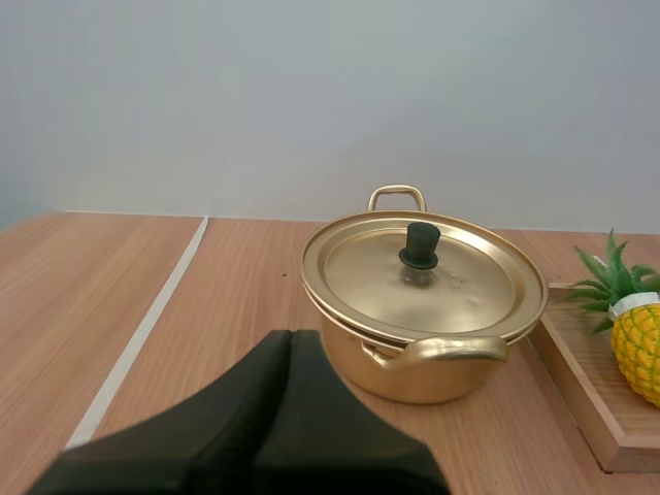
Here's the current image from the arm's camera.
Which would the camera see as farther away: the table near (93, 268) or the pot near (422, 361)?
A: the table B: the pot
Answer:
A
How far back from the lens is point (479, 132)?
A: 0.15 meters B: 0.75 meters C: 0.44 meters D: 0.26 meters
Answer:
C
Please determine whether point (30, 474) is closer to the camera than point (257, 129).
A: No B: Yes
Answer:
B
